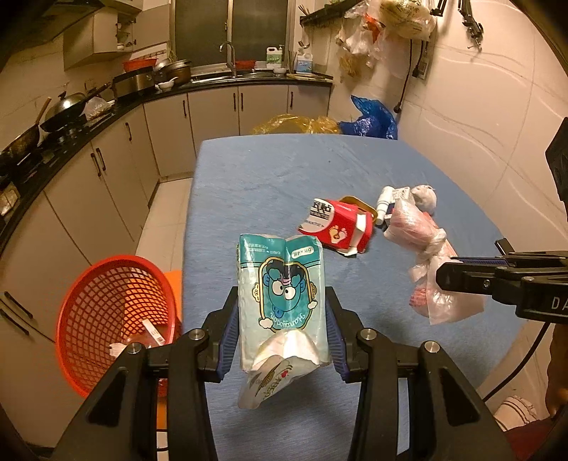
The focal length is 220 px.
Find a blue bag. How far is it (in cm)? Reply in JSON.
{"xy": [377, 122], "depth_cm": 84.5}
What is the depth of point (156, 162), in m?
1.517
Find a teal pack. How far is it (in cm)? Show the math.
Position in the image: (280, 272)
Endpoints: (239, 303), (324, 297)
Size in the image = √((324 - 239)² + (303 - 297)²) = 85 px
Physical size ≈ 4.4 cm
Depth = focal length · physical size / size in the image = 220 · 4.4 / 85 = 11.4 cm
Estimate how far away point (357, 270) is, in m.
0.270
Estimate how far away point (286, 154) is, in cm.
48.8
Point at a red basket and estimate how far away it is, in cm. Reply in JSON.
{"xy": [119, 292], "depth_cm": 27.0}
